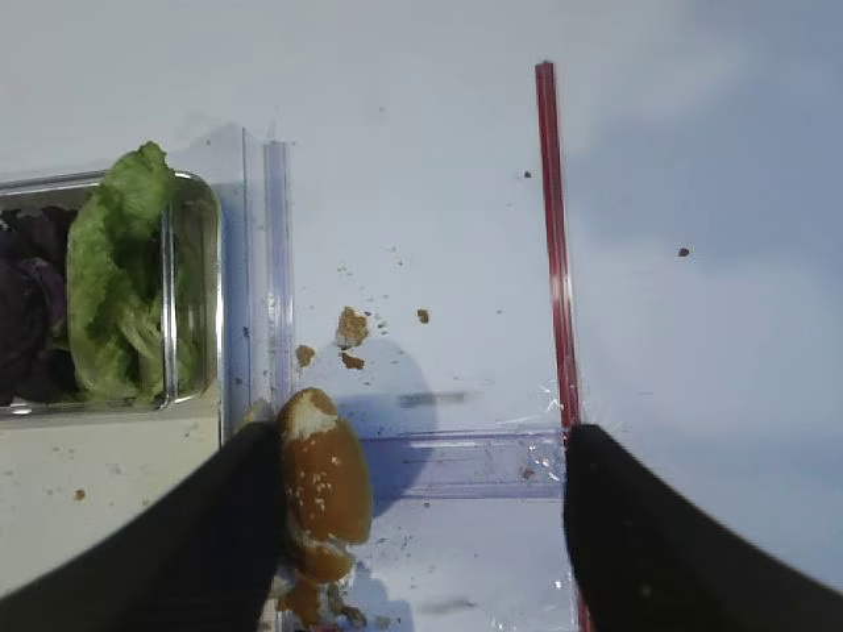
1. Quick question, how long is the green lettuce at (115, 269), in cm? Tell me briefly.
In real life, the green lettuce at (115, 269) is about 13.8 centimeters long.
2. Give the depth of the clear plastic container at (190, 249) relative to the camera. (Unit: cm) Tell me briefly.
The clear plastic container at (190, 249) is at a depth of 38.2 centimeters.
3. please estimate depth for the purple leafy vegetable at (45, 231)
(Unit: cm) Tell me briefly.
The distance between the lens and the purple leafy vegetable at (45, 231) is 38.5 centimeters.
